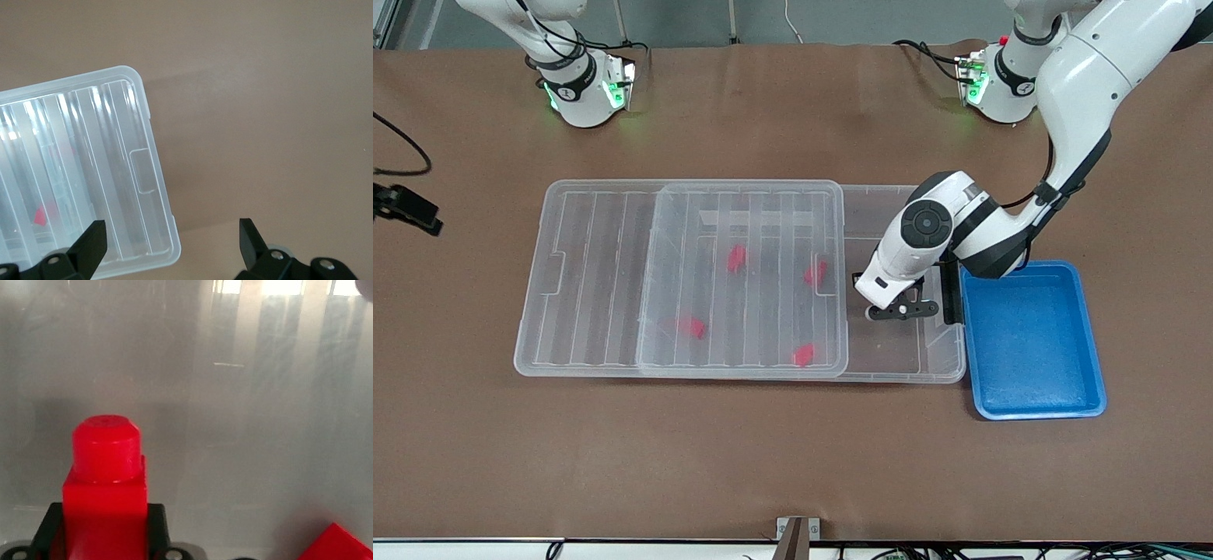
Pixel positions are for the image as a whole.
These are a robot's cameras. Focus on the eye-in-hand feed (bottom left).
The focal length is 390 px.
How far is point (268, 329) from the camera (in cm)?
20.1
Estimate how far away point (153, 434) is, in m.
0.21
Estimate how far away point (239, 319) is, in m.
0.20
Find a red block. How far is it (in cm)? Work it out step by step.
Location: (103, 500)
Opposite edges: (62, 495), (146, 495)
Size in pixels = 146 - 62 = 84 px
Physical size ~ 3.1 cm
Distance = focal length * physical size / size in pixels = 390 * 3.1 / 84 = 14.4 cm
